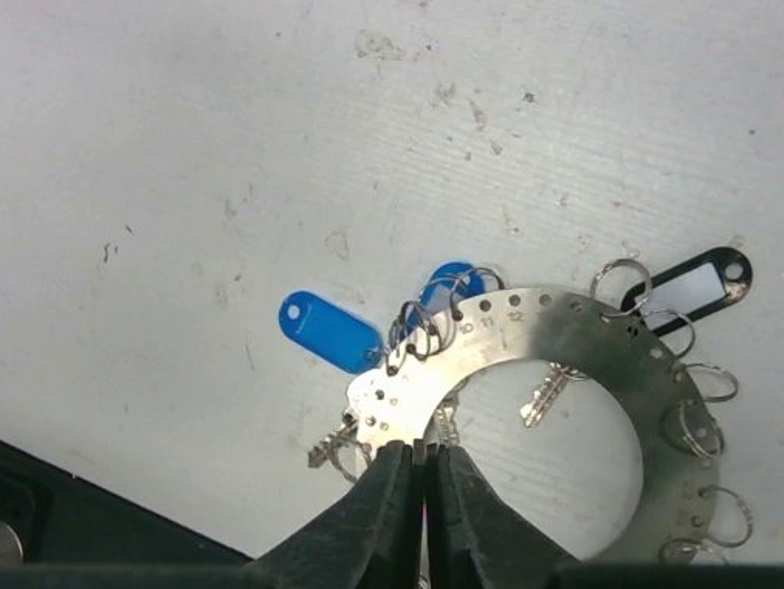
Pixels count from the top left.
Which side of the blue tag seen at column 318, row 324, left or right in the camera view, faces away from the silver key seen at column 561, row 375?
left
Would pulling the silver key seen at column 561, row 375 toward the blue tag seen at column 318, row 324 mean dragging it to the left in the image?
yes
